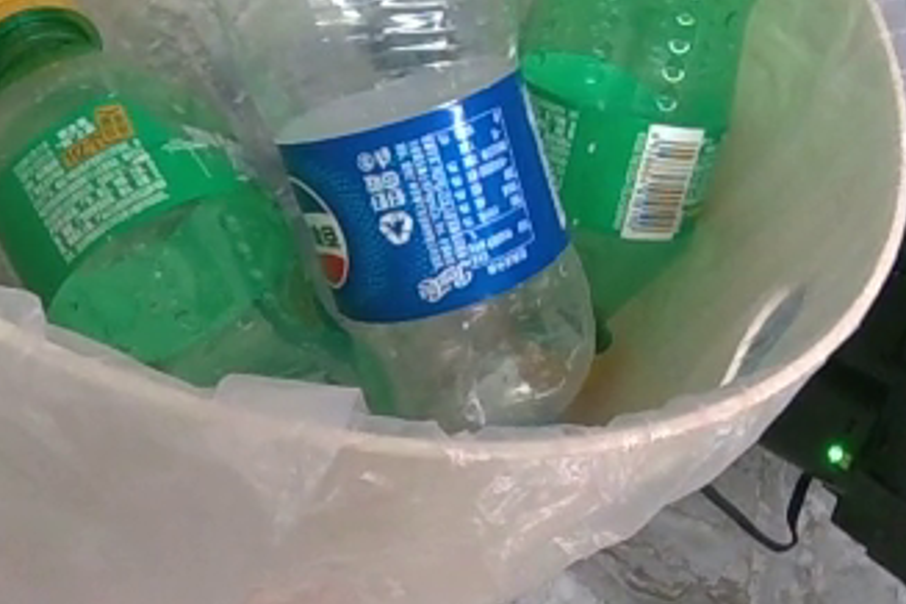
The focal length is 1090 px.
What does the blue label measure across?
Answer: Roughly 52 mm
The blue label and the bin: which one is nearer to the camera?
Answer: The bin
